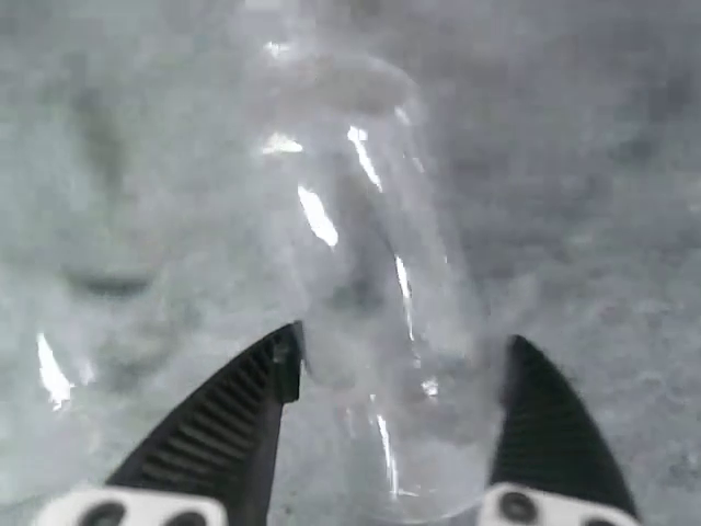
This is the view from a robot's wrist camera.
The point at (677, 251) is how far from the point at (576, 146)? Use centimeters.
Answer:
4.0 cm
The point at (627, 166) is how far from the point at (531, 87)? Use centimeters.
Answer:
3.1 cm
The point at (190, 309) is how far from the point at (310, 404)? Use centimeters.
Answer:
4.6 cm
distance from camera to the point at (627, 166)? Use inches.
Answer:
4.8 in
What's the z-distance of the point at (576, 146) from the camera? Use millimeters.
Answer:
121 mm
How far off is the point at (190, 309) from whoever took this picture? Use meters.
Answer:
0.150 m
